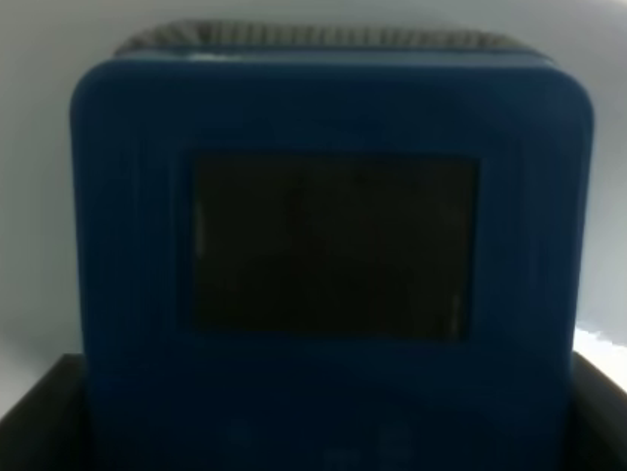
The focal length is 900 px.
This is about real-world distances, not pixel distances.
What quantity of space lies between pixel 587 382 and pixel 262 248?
0.041 metres

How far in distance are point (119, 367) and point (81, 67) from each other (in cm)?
4.2

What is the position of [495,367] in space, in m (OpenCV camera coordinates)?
(0.020, 0.014, 0.099)

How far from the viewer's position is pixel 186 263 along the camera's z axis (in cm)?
9.6

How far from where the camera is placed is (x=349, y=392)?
9.9 cm

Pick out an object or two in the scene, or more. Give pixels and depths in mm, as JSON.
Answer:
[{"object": "eraser", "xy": [328, 228], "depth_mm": 95}]

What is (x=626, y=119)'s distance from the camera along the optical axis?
12.1 cm

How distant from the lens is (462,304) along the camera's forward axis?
0.097 metres

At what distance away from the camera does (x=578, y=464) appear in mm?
101

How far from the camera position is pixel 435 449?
3.98 inches

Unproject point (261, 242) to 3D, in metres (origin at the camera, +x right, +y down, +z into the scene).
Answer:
(-0.005, 0.001, 0.095)

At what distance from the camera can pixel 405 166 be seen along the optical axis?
9.3 cm

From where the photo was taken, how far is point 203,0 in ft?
0.379

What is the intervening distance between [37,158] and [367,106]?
5.1cm

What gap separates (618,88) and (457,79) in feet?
0.125

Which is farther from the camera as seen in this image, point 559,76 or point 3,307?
point 3,307
